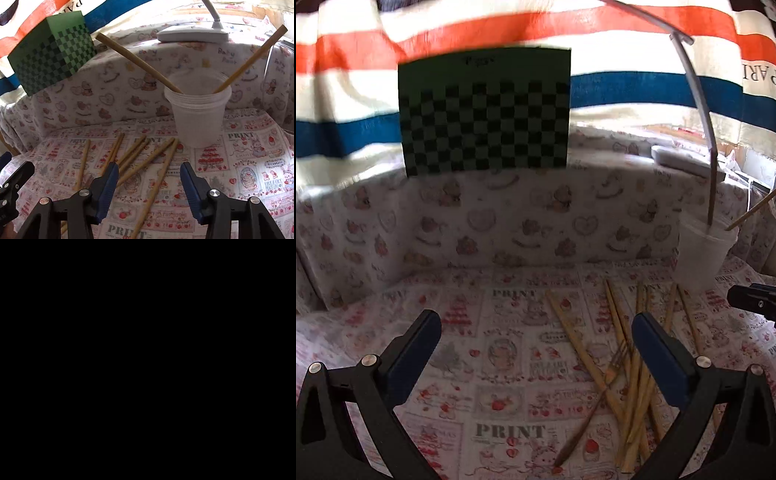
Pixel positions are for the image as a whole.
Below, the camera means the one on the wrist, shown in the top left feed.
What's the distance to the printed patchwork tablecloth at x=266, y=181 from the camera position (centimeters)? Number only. 13.8
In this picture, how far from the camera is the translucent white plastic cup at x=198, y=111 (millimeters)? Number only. 166
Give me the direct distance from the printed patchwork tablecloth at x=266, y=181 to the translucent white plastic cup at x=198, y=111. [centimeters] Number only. 15.0
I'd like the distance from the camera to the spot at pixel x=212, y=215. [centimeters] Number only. 5.7
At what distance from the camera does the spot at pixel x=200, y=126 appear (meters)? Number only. 0.189
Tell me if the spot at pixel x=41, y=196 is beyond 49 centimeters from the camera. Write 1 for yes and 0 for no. 0
